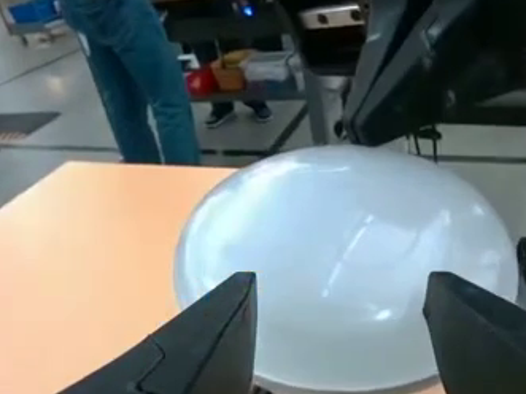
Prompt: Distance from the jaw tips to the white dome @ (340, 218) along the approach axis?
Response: around 0.039 m

